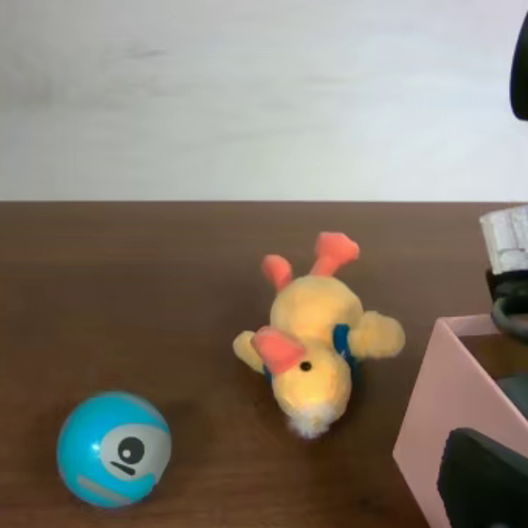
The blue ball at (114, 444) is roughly 5.5 cm across.
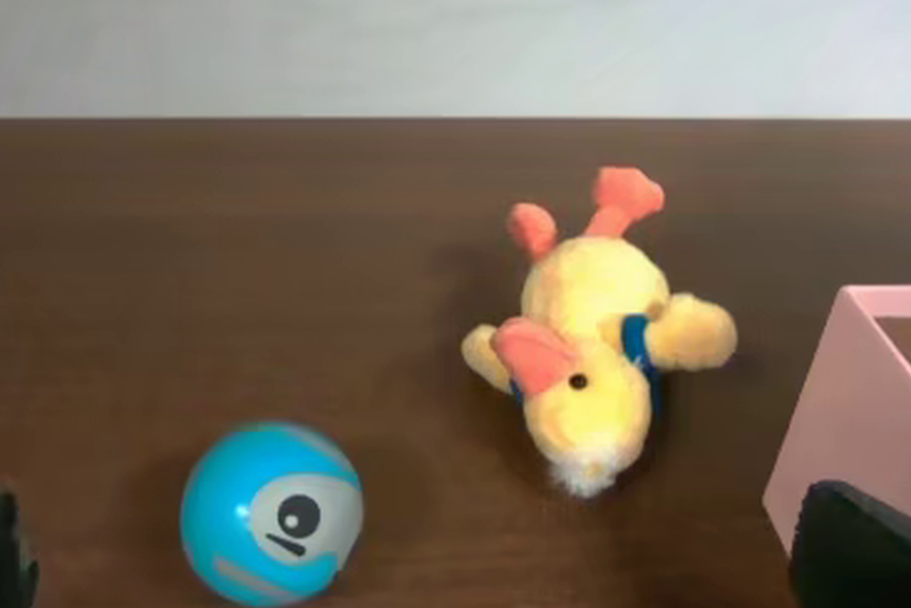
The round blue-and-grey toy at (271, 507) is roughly 5.6 cm across.
